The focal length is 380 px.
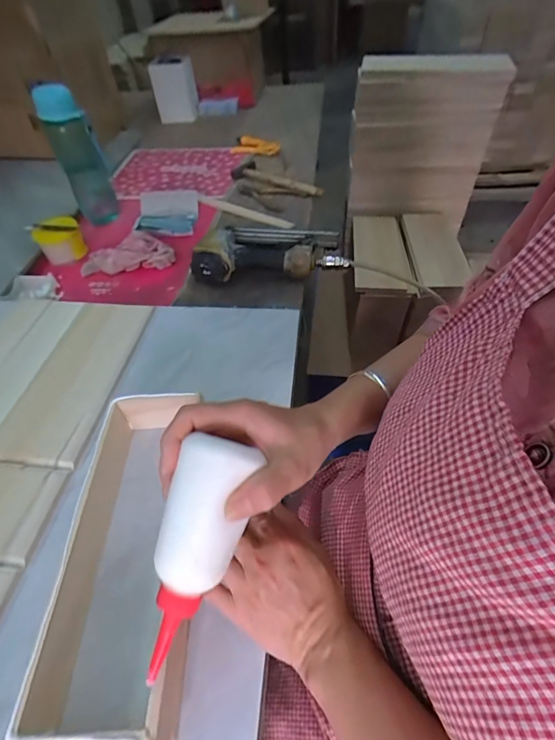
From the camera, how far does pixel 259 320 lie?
0.583m

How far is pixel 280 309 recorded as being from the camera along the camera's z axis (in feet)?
1.936

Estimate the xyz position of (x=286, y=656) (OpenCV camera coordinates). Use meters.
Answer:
(0.007, 0.226, 0.303)

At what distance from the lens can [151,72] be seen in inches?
43.42

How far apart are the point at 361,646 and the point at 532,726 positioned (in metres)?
0.180

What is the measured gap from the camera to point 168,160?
101.4 cm

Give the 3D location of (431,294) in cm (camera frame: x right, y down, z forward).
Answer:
(30.1, -14.8, 75.1)

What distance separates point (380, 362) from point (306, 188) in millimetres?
606

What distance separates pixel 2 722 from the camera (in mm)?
291

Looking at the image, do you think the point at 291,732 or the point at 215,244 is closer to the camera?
the point at 291,732

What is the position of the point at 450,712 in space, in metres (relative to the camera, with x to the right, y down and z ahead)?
(0.071, 0.141, 0.159)

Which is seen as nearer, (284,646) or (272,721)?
(284,646)

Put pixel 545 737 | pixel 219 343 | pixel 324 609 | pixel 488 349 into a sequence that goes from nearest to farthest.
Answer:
pixel 545 737 → pixel 488 349 → pixel 324 609 → pixel 219 343

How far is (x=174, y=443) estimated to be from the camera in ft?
0.893

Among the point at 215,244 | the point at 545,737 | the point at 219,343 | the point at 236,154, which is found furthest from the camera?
the point at 236,154

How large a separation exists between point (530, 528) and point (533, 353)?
0.101 meters

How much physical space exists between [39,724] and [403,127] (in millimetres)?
1052

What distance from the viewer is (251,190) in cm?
85.9

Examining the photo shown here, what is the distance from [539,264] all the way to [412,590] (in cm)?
17.6

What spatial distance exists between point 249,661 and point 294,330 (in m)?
0.383

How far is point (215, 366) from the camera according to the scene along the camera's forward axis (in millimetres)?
529

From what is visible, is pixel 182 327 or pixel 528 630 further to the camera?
pixel 182 327

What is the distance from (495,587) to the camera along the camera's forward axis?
142 millimetres
